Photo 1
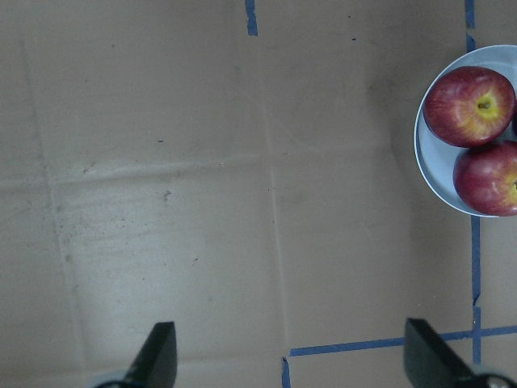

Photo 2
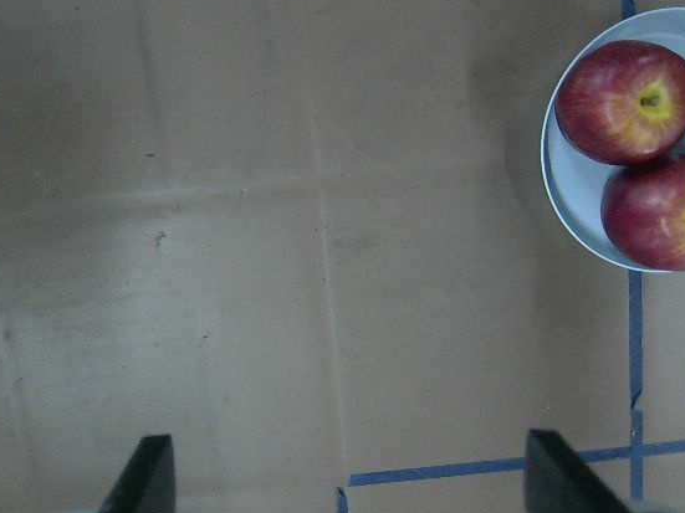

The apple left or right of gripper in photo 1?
right

